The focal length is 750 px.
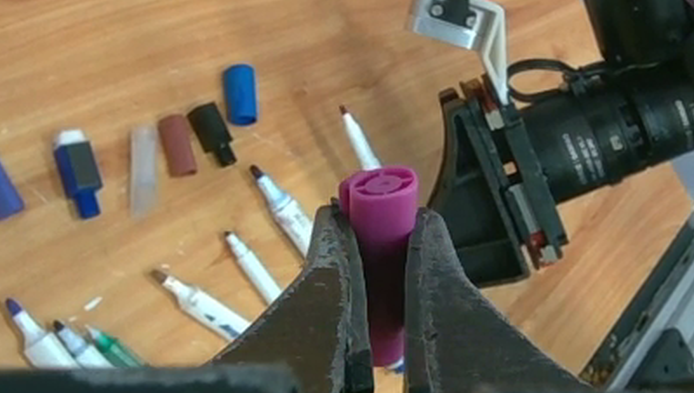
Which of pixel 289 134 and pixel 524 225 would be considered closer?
pixel 524 225

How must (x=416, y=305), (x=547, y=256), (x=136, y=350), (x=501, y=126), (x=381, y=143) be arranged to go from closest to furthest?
(x=416, y=305)
(x=136, y=350)
(x=501, y=126)
(x=547, y=256)
(x=381, y=143)

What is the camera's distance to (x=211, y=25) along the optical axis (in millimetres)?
422

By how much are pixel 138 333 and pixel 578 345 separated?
0.333m

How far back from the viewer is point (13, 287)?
0.316 metres

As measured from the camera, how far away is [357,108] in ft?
1.558

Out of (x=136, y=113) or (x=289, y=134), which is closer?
(x=136, y=113)

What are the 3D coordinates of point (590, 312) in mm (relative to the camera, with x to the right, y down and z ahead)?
(185, 87, 567)

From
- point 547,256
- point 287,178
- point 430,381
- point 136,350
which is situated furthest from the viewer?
point 287,178

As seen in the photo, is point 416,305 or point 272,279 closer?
point 416,305

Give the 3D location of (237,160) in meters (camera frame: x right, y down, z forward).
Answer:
(-0.056, -0.019, 0.396)

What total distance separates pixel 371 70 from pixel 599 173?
177mm

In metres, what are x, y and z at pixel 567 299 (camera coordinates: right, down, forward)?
(0.164, 0.076, 0.555)

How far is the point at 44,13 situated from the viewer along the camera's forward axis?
360mm

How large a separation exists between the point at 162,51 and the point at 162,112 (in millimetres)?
35

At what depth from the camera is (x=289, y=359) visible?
0.081 m

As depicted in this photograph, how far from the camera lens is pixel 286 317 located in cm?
9.3

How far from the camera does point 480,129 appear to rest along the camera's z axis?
37.5cm

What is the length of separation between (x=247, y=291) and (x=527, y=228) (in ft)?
0.478

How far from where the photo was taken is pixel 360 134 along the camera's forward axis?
0.458 m

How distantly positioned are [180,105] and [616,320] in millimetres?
385

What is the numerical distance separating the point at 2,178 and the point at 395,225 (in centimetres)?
24.1

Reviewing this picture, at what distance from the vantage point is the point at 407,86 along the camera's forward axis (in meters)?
0.514
